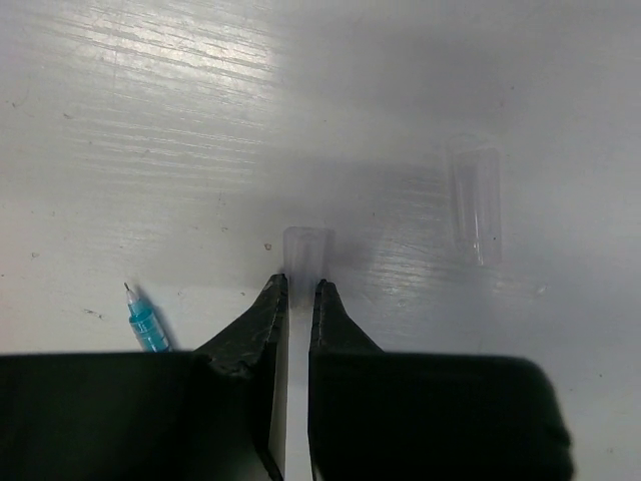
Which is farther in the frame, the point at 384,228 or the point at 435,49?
the point at 384,228

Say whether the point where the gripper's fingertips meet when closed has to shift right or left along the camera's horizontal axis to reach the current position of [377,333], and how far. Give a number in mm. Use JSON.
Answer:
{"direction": "right", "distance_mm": 29}

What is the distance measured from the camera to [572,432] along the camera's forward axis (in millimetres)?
187

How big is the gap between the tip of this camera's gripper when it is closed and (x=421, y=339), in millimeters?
55

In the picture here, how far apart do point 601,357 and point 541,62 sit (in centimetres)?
12.7

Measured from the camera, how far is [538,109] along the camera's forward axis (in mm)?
127

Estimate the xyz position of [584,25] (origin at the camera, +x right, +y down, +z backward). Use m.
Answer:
(0.080, -0.066, -0.117)

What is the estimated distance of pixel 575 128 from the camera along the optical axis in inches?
5.10

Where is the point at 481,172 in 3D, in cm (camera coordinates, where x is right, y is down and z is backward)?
(5.6, -2.5, -13.5)

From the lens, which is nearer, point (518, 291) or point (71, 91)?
point (71, 91)

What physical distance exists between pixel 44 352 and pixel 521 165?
8.11 inches

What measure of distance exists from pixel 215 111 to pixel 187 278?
63 mm

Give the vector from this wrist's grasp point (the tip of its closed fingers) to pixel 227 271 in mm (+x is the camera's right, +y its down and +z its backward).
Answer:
(-29, -6, 0)

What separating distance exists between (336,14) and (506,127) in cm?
6.5

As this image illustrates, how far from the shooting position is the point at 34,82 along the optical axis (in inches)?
4.80

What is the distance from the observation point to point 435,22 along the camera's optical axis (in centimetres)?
11.7

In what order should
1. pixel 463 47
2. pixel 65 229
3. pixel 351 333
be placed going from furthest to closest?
pixel 65 229
pixel 463 47
pixel 351 333

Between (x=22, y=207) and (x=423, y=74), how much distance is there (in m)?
0.145

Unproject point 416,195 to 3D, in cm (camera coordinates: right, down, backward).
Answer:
(3.4, -1.7, -13.8)

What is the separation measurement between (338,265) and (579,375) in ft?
0.399

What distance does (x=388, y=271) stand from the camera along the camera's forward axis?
0.150 meters

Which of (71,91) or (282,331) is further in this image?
(71,91)

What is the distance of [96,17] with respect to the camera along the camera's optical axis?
115 millimetres

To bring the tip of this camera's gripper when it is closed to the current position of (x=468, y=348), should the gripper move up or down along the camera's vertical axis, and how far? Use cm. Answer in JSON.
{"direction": "down", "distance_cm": 2.7}

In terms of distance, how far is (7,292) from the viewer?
15.2 centimetres

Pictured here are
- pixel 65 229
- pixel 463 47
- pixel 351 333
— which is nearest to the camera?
pixel 351 333

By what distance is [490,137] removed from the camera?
13.1cm
